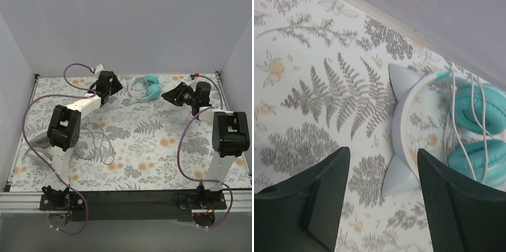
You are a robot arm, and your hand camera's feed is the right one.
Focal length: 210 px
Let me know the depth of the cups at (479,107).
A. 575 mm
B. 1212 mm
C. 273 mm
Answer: C. 273 mm
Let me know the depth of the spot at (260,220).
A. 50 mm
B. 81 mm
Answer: A. 50 mm
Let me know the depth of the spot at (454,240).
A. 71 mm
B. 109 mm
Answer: A. 71 mm
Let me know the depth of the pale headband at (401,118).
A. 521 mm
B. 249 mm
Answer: B. 249 mm
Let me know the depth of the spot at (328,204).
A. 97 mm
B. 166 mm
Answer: A. 97 mm
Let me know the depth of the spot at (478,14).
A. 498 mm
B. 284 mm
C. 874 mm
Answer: B. 284 mm
